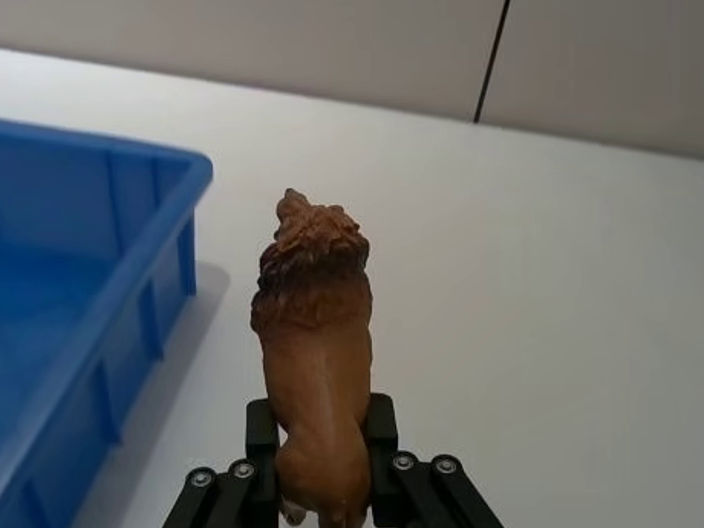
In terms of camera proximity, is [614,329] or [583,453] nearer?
[583,453]

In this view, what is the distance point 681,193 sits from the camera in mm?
448

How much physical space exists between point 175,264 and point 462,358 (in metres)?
0.145

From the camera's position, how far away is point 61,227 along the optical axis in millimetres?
304

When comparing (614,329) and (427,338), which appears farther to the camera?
(614,329)

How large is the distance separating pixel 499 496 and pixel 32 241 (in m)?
0.261

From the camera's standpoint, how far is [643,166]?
0.472m

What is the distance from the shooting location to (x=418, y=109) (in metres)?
0.527

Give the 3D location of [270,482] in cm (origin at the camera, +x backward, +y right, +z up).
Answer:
(-14.3, -2.0, -5.2)

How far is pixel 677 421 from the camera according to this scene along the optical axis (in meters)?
0.284

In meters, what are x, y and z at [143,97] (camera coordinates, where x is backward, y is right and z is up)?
(-0.479, -0.171, 0.137)

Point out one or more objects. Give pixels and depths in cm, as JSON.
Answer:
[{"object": "box", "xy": [158, 172], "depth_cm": 28.0}]

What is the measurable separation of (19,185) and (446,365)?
23.1 centimetres

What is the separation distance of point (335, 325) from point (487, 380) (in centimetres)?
15.4

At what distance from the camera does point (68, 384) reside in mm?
169

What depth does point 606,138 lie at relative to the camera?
1.714 feet

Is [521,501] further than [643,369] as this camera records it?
No

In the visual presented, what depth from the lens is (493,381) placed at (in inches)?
11.39
